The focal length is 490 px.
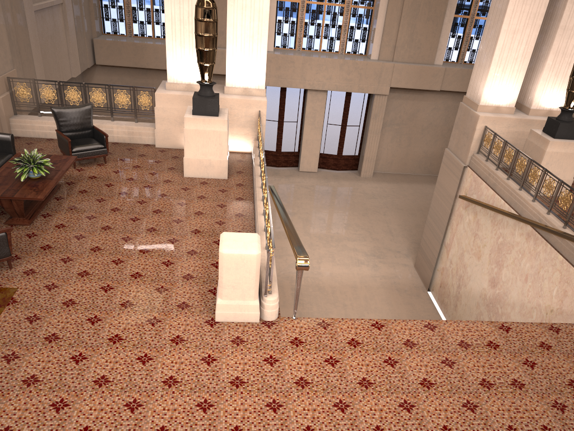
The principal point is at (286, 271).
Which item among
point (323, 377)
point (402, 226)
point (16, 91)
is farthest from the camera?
point (402, 226)

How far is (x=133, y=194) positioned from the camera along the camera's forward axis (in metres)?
7.26

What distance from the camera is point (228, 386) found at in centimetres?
422

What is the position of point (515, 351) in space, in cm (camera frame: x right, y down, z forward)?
(230, 80, 496)

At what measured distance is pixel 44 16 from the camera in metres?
11.0

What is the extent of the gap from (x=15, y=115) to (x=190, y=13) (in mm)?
3669

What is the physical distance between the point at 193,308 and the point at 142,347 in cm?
73

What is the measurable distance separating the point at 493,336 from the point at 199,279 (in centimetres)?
321

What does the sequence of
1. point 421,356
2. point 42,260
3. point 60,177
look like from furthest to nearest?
point 60,177 > point 42,260 > point 421,356

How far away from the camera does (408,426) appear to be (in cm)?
403

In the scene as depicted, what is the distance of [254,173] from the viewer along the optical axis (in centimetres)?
785

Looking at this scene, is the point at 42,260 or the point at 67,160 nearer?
the point at 42,260

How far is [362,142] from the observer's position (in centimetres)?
1674

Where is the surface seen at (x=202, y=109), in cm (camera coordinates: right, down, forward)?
(-129, -249, 757)

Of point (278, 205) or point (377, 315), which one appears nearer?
point (278, 205)

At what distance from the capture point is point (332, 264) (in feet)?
38.9

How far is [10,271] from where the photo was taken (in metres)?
5.37

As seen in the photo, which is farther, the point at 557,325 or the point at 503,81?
the point at 503,81

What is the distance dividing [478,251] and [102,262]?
6593 millimetres

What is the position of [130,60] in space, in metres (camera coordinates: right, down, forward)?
(-4.54, -6.14, 14.36)

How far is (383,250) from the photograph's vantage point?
12677mm

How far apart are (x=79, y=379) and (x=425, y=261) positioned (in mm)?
8816

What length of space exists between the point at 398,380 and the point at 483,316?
5037mm
